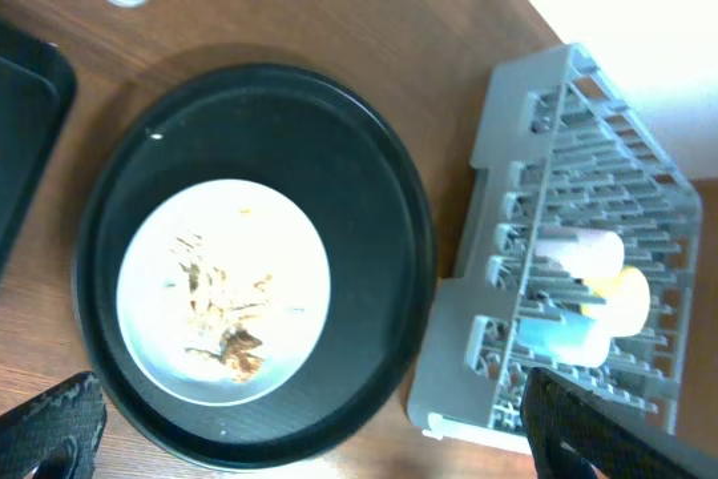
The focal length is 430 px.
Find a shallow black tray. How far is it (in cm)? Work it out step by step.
Location: (259, 124)
Opposite edges: (162, 446), (349, 94)
Size in the image = sqrt((349 - 162)^2 + (446 - 94)^2) = 399 px
True size ≈ 35.7 cm
Distance from the camera = focal length * true size / size in the image = 430 * 35.7 / 399 = 38.5 cm
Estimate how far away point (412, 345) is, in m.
0.489
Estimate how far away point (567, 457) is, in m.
0.082
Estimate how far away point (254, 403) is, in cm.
39.3
